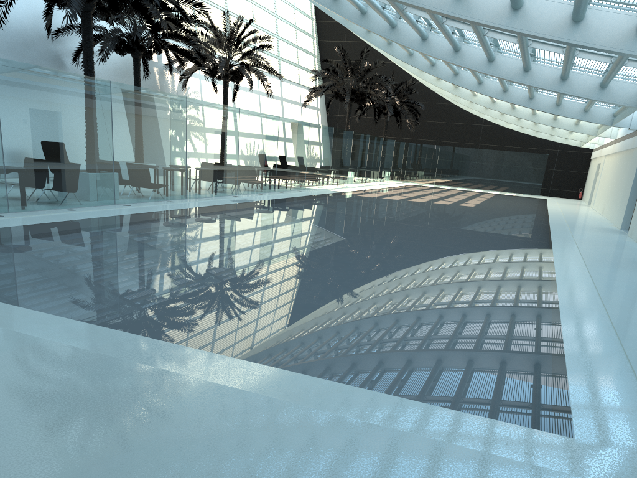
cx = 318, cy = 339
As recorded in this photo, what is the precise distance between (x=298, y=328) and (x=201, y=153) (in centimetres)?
1186

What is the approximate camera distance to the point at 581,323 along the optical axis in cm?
635

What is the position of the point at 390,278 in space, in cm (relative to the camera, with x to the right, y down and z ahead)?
(105, -89, 784)

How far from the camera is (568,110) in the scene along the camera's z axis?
1919 centimetres

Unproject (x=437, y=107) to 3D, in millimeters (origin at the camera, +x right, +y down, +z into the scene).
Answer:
(8346, -16244, 37995)

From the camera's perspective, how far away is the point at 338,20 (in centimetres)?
2119

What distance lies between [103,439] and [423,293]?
5002 millimetres

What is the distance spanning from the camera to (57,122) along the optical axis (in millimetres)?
10772

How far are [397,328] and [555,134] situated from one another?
2968cm

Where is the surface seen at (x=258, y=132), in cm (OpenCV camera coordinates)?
(-202, -696, 1824)

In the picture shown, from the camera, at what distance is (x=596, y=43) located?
8.45 m

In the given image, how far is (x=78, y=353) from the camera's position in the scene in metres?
4.12

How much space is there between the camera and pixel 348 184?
91.0ft

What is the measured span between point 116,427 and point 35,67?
9.80 meters

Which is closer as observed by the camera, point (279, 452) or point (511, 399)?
point (279, 452)

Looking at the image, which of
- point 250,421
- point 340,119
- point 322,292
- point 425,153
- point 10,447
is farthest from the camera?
point 340,119

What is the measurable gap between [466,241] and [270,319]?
8.12m

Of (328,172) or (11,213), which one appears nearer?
(11,213)

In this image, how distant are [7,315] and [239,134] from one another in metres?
13.8

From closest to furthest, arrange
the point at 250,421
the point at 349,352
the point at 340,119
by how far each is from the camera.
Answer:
the point at 250,421, the point at 349,352, the point at 340,119

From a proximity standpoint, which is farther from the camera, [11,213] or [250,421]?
[11,213]

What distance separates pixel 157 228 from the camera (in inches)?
403

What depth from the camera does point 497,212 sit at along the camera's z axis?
20.9 metres
